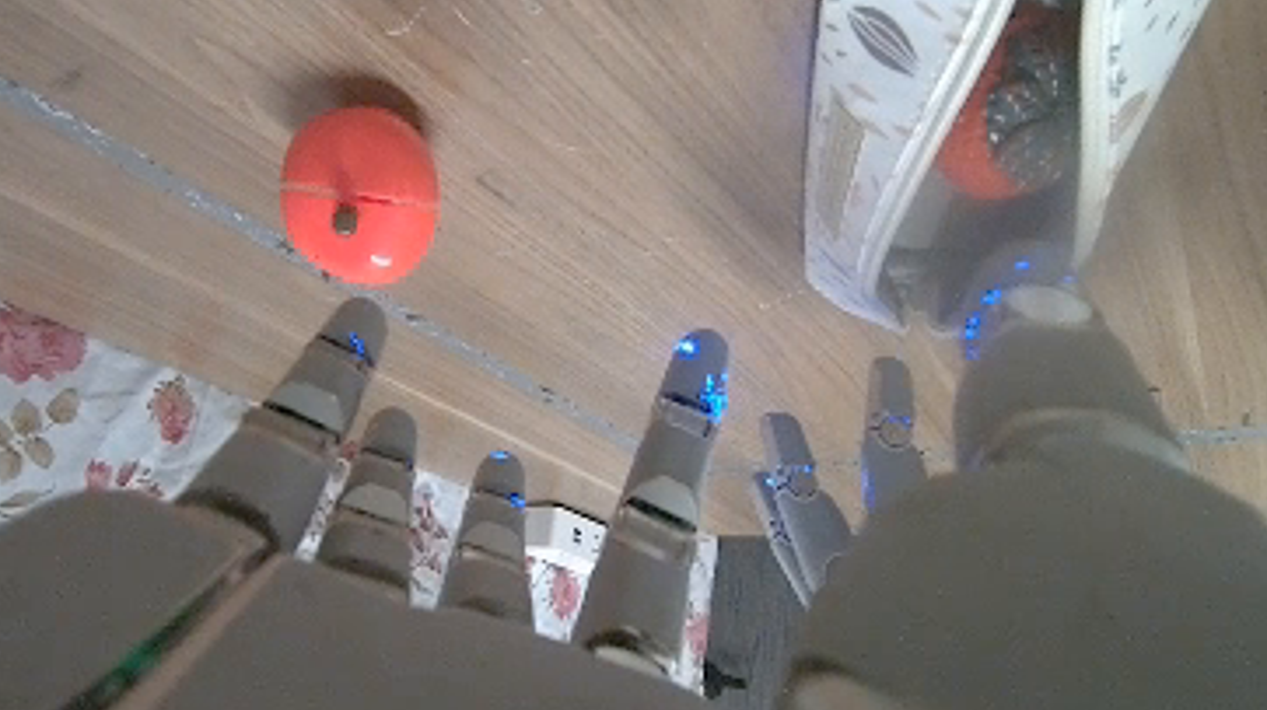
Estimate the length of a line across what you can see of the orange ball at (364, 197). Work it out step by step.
Actual size: about 5.4 cm
Edge pixels: (281, 197), (439, 197)
Size in pixels = 439 - 281 = 158 px
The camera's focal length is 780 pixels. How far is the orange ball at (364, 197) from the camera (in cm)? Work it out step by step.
Depth = focal length * actual size / size in pixels = 780 * 5.4 / 158 = 26.7 cm
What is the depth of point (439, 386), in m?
0.553
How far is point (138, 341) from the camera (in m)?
0.557
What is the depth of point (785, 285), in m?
0.359
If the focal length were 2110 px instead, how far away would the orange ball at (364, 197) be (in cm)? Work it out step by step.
Depth = focal length * actual size / size in pixels = 2110 * 5.4 / 158 = 72.1 cm
